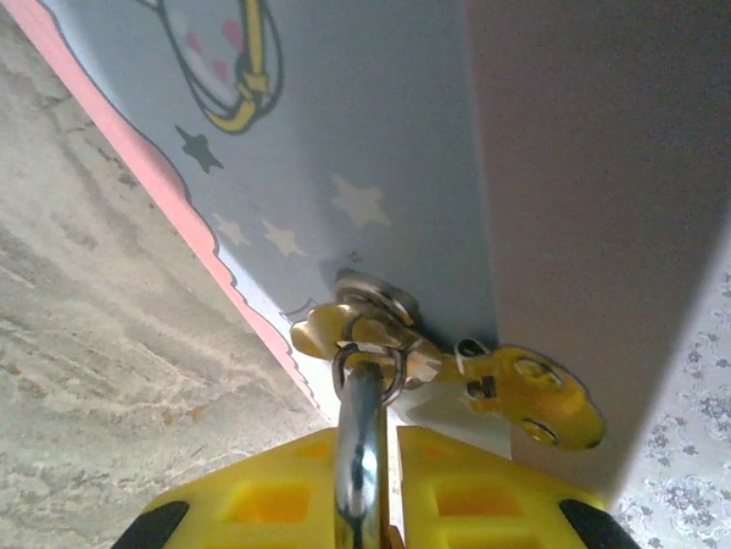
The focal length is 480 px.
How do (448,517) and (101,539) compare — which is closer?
(448,517)

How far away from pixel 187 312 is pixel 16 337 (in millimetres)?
31

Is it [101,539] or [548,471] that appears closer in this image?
[548,471]

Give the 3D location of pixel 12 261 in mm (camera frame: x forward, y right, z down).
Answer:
(72, -54, -2)

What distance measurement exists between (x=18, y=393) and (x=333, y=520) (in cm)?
5.9

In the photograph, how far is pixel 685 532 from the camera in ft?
1.791

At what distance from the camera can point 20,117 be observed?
0.221 feet

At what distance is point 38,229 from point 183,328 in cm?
3.6

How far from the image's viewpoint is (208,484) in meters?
0.068

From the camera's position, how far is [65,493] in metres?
0.093

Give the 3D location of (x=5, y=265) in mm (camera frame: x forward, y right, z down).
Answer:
(72, -55, -1)

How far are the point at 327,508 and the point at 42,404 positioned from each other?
57mm

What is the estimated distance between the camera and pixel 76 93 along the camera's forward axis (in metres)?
0.072

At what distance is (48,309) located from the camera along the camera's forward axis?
3.10 inches

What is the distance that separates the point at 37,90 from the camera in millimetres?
68

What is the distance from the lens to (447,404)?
83mm

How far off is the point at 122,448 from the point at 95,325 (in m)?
0.031

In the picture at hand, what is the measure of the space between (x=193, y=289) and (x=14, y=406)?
37 millimetres

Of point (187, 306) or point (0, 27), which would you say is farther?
point (187, 306)

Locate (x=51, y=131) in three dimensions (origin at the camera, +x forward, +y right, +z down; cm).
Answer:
(7.1, -4.7, -2.2)

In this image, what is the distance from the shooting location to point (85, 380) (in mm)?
88
